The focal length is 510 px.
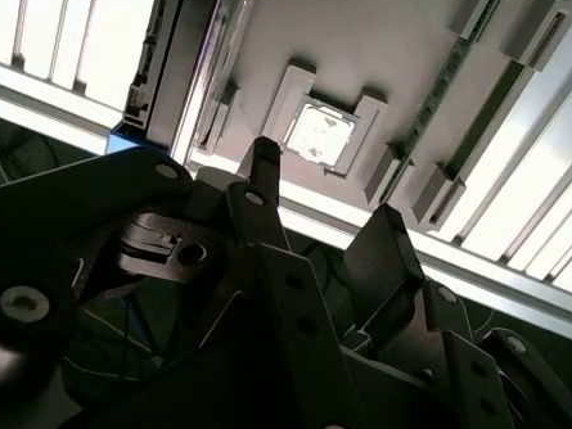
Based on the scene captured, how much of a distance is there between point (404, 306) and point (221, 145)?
23.0 cm

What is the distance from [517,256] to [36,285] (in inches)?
14.47

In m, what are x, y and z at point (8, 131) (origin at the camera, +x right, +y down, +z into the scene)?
(-0.653, -0.195, 1.180)

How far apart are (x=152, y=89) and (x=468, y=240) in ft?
0.896

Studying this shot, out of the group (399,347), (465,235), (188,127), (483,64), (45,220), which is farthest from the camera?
(465,235)

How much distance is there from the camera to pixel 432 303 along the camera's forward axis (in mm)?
115

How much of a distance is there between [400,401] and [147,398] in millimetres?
43

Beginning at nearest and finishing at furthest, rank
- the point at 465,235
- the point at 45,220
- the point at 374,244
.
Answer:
the point at 45,220, the point at 374,244, the point at 465,235

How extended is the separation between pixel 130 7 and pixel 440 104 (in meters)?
0.188

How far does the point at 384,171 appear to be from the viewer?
315mm

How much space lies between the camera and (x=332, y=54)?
30.2 centimetres

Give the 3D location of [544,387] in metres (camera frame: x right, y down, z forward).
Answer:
(0.054, 0.036, 0.105)

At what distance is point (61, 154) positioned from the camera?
3.957 feet

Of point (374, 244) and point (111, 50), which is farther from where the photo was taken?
point (111, 50)

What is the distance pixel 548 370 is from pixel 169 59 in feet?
0.448

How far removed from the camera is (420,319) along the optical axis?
11.4cm

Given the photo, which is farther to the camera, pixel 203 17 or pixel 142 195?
pixel 203 17

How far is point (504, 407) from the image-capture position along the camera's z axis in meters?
0.087

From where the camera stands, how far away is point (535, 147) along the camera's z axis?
1.096ft

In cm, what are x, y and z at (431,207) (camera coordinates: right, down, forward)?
(9.1, -0.4, 32.3)

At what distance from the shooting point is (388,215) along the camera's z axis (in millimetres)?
150

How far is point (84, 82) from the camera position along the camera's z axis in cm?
32.2

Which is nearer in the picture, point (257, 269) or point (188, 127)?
point (257, 269)
